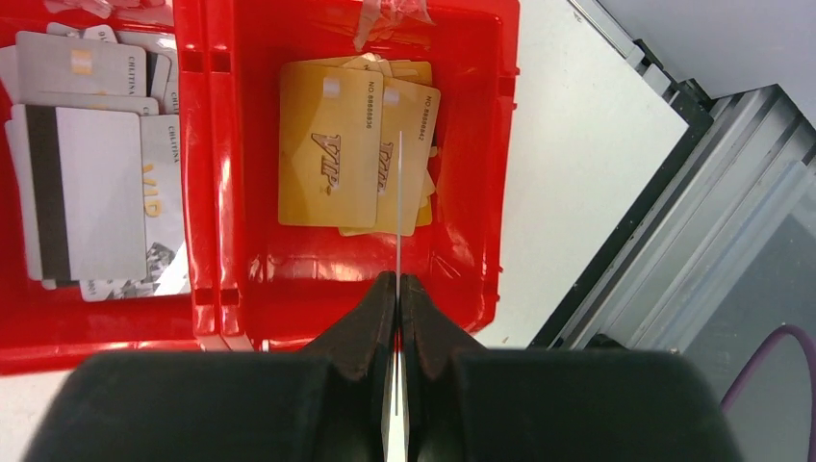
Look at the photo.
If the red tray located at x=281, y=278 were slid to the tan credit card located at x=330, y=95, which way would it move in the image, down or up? up
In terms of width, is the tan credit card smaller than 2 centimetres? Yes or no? No.
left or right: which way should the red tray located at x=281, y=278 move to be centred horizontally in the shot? right
